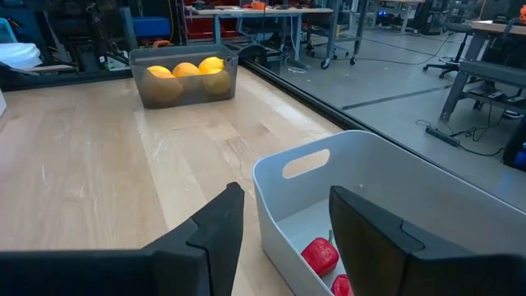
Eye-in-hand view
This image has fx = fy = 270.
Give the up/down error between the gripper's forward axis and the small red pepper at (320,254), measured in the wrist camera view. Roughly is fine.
down 10 cm
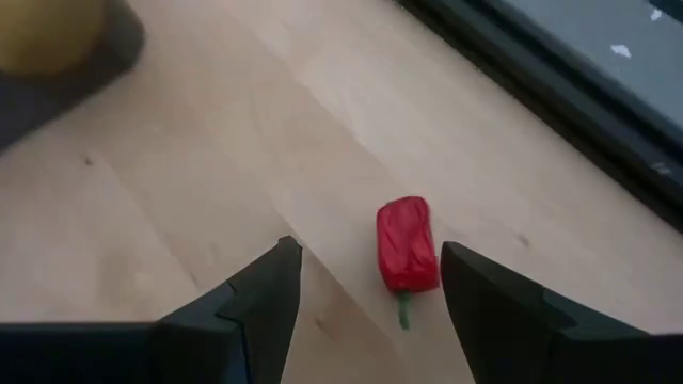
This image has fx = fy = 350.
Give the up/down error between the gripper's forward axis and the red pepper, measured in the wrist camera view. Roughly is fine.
down 1 cm
